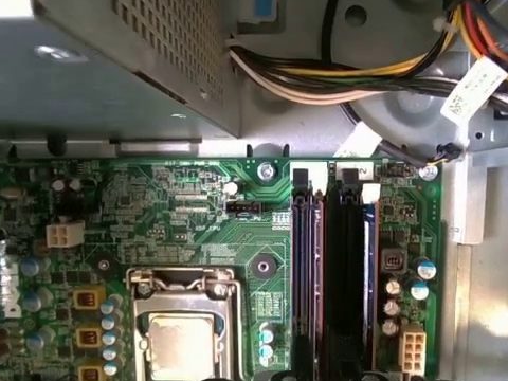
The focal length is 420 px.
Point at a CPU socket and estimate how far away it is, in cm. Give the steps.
Location: (185, 307)
Endpoints: (134, 336), (239, 326)
Apparent span = √((239 − 134)² + (336 − 326)²) = 105 px
Physical span ≈ 4.9 cm
Depth = focal length × physical span / apparent span = 420 × 4.9 / 105 = 19.6 cm
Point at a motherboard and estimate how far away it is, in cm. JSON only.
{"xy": [114, 284], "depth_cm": 19.6}
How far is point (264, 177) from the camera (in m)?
0.19
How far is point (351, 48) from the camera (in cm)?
19.0
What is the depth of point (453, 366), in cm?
21.0
